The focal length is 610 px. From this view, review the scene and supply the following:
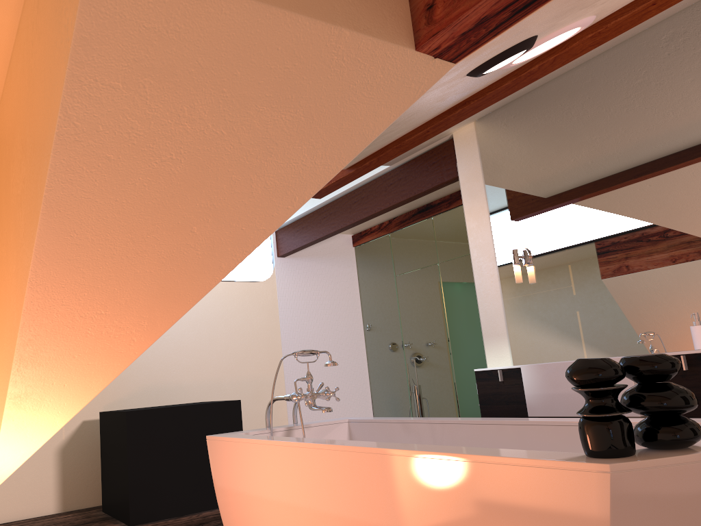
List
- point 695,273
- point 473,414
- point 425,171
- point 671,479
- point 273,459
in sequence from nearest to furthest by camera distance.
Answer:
point 671,479, point 273,459, point 695,273, point 425,171, point 473,414

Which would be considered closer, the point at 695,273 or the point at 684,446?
the point at 684,446

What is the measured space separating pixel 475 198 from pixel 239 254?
2792mm

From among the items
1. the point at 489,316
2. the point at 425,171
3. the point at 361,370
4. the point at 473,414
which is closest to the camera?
the point at 489,316

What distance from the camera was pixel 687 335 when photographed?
295 cm

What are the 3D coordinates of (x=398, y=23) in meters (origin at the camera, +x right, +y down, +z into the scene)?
(0.11, -0.58, 1.33)

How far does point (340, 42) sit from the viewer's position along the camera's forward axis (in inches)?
49.5

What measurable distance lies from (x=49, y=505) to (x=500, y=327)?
3825 mm

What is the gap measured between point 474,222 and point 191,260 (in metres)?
2.86

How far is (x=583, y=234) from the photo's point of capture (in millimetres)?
3428

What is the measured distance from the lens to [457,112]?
9.34 ft

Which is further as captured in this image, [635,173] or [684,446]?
[635,173]

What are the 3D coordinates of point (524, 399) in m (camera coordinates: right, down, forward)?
(0.95, 0.61, 3.31)

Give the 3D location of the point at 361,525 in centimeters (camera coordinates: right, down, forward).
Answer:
(3, 73, 186)

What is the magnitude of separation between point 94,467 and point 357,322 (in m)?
3.07

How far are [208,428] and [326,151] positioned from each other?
3.54 m

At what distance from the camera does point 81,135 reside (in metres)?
1.20

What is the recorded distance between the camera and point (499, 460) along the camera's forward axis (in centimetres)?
141

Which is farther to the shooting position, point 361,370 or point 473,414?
point 361,370

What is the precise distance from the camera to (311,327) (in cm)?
655

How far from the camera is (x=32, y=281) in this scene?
1451mm

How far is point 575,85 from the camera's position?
3.52 meters

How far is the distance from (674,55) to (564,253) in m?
1.15
